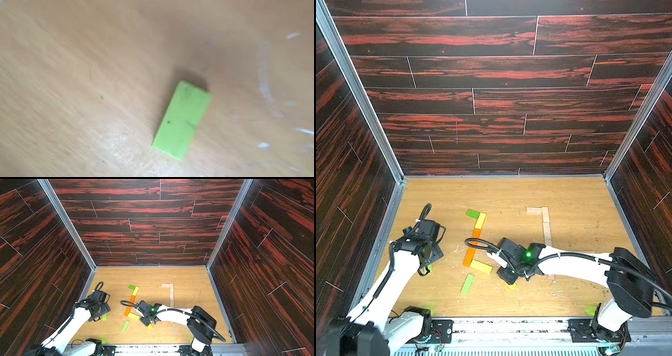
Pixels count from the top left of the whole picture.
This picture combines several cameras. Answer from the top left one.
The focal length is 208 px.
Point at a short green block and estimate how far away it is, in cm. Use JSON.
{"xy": [182, 121], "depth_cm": 17.6}
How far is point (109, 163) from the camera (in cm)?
19.9
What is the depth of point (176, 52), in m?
0.19
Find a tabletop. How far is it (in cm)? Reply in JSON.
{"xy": [107, 3], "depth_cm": 19.2}
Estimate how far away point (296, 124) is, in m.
0.18
